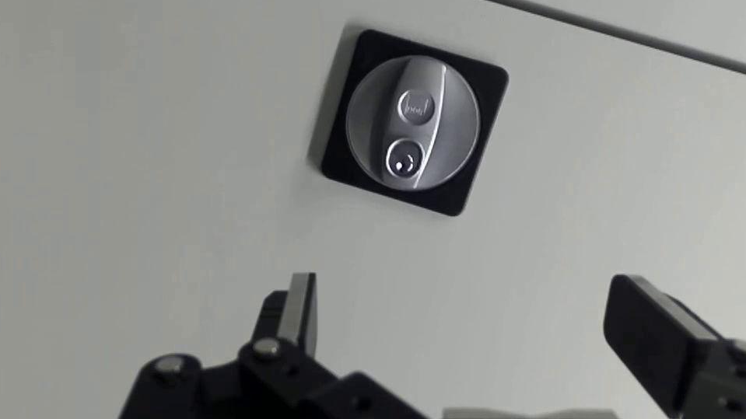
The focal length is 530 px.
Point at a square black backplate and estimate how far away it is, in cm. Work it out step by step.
Location: (380, 46)
Endpoints: (392, 197), (436, 48)
Span in pixels = sqrt((436 - 392)^2 + (197 - 48)^2) = 155 px
True span: about 8.6 cm
Depth = focal length * true span / span in pixels = 530 * 8.6 / 155 = 29.4 cm
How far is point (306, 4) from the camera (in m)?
0.300
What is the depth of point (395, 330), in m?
0.326
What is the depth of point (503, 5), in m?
0.297
